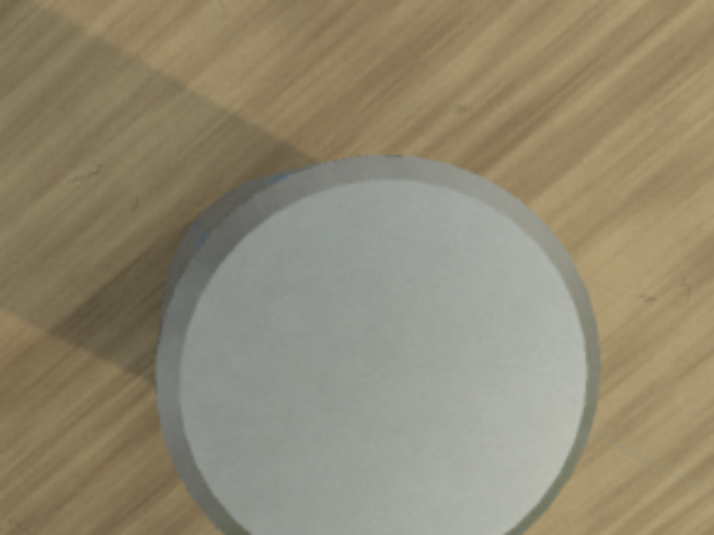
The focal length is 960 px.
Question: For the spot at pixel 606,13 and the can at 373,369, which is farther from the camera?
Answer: the spot at pixel 606,13

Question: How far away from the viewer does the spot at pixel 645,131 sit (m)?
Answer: about 0.281 meters

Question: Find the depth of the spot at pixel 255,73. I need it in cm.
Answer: about 26.0 centimeters

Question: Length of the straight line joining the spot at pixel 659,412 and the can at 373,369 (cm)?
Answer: about 15.4 centimeters

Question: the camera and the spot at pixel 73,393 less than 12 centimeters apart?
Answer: no

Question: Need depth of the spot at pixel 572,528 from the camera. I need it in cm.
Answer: about 28.6 centimeters

